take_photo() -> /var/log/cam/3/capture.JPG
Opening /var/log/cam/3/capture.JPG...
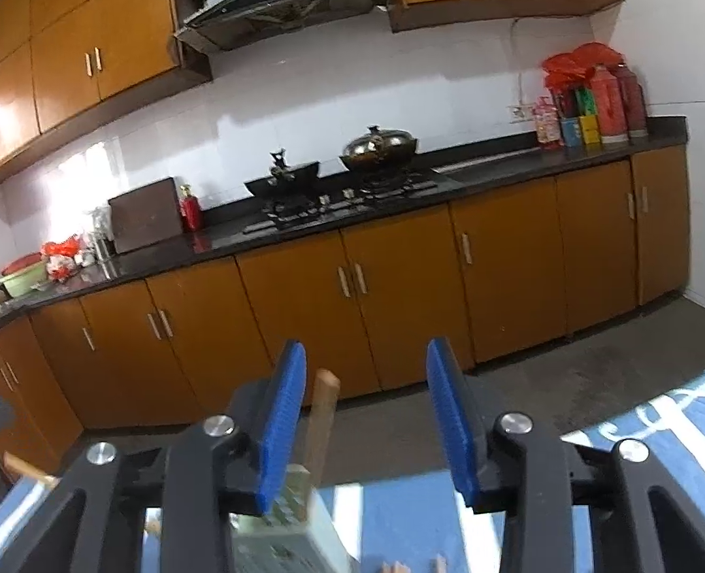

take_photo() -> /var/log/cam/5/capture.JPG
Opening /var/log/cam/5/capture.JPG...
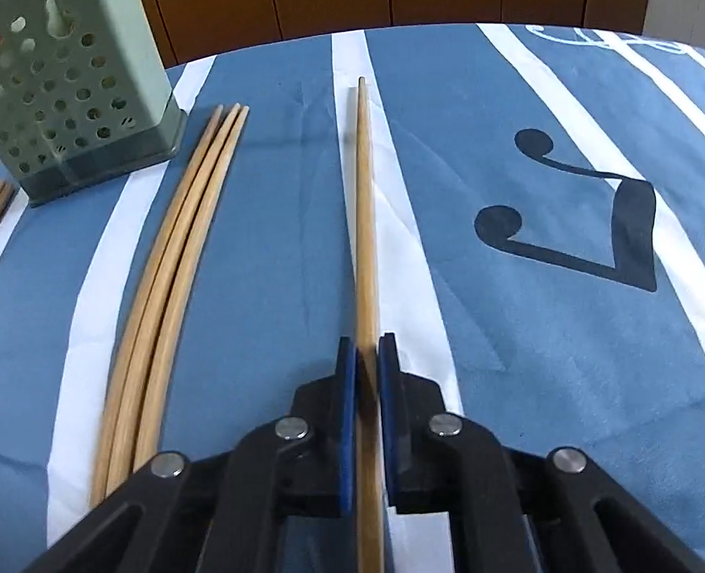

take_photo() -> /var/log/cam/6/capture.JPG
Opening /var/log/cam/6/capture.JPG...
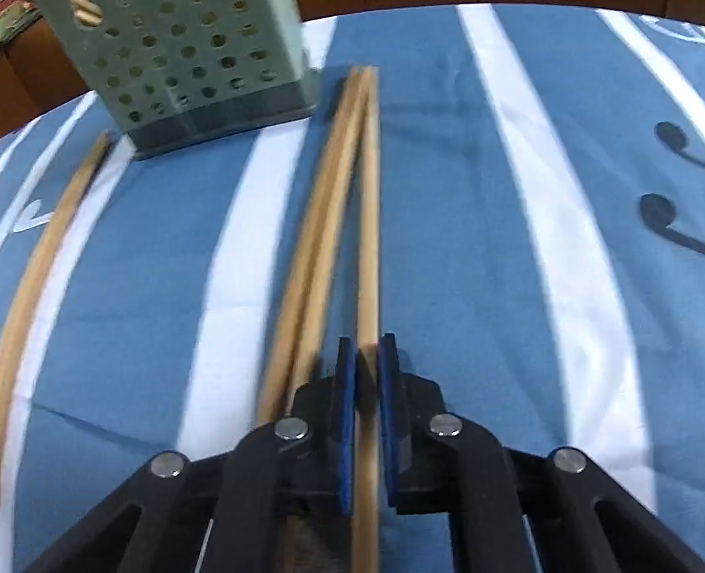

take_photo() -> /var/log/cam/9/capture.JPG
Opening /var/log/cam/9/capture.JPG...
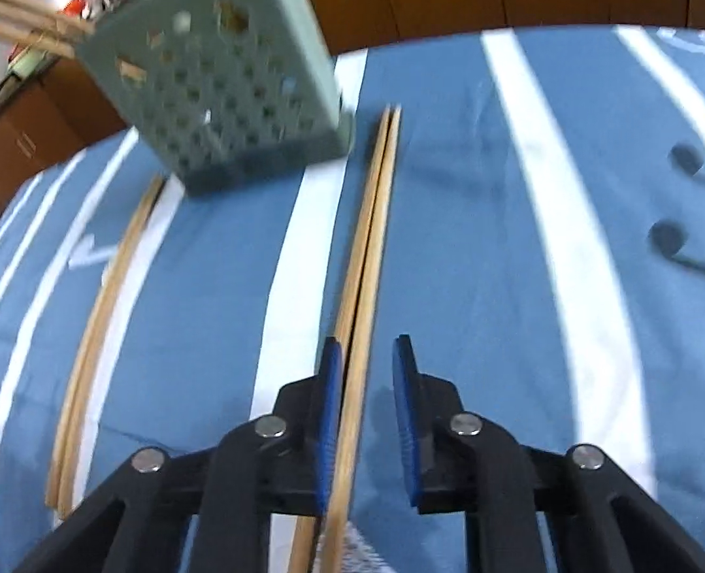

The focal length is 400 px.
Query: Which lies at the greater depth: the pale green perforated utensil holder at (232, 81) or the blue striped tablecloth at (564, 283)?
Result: the pale green perforated utensil holder
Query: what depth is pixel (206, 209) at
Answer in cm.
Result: 26cm
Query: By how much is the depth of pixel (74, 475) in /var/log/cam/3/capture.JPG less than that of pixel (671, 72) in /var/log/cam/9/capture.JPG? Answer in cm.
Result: 14cm
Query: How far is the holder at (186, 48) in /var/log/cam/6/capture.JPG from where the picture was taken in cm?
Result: 17cm
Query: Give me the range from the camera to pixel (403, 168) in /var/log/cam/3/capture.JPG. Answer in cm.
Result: 153cm
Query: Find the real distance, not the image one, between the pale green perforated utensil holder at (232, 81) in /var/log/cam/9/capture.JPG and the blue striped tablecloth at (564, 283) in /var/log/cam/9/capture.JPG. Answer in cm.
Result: 20cm
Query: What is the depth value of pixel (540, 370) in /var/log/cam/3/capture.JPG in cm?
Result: 144cm
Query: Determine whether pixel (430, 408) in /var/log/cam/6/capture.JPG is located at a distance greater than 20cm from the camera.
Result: no
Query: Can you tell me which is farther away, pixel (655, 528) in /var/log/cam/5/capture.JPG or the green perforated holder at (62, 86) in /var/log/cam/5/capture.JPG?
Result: the green perforated holder at (62, 86) in /var/log/cam/5/capture.JPG
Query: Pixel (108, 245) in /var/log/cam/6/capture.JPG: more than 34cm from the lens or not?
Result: no
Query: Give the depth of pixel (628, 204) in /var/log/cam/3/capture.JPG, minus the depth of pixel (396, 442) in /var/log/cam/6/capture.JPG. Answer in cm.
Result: 122cm
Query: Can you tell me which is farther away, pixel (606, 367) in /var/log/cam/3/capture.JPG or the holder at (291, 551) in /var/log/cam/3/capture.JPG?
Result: pixel (606, 367) in /var/log/cam/3/capture.JPG
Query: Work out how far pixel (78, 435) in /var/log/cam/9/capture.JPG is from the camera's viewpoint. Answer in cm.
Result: 19cm
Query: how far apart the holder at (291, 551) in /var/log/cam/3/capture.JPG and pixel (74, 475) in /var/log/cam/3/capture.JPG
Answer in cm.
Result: 23cm
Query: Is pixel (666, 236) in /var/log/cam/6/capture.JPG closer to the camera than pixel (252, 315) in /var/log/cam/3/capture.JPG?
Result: yes
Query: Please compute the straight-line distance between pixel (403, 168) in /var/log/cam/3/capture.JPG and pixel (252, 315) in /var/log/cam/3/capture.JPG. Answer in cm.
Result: 81cm
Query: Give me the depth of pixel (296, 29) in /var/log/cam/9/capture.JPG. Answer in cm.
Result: 17cm
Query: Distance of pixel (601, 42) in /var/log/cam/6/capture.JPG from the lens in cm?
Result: 21cm
